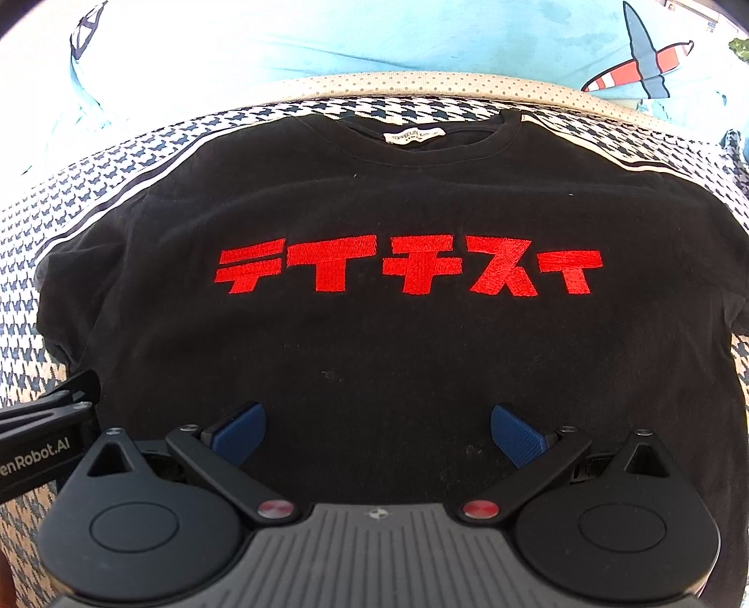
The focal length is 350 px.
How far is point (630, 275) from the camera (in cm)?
16.6
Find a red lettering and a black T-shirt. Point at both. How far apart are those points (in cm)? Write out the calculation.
Red lettering: pixel (422, 264), depth: about 17.2 cm
Black T-shirt: pixel (363, 285), depth: about 16.8 cm
Gap in the image plane: about 3.1 cm
Depth gap = 17.2 - 16.8 = 0.4 cm
Straight-line distance = sqrt(gap in the image plane^2 + depth gap^2) = sqrt(3.1^2 + 0.4^2) = 3.1 cm
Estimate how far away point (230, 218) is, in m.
0.185
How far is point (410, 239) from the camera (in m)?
0.176
